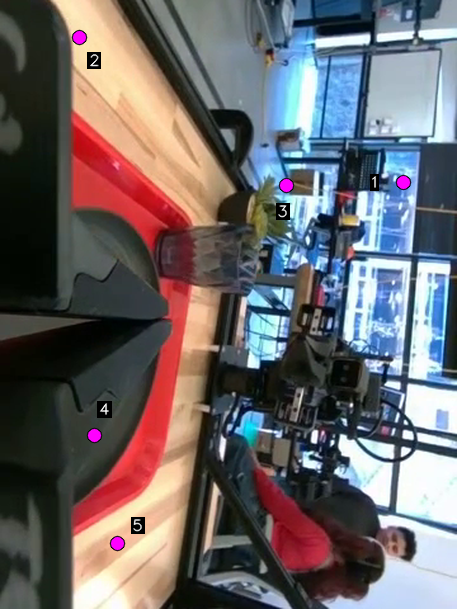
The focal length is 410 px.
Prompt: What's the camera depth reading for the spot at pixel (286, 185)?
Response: 400.2 cm from the camera.

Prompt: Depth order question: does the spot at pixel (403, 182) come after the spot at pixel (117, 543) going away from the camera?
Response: Yes

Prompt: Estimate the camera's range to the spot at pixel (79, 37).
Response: Approximately 33.2 cm.

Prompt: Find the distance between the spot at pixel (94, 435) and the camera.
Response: I'd estimate 6.6 cm.

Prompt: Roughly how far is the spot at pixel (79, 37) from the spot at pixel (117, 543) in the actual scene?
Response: Best guess: 55.3 cm.

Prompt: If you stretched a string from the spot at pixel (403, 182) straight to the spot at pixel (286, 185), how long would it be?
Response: approx 111.7 cm

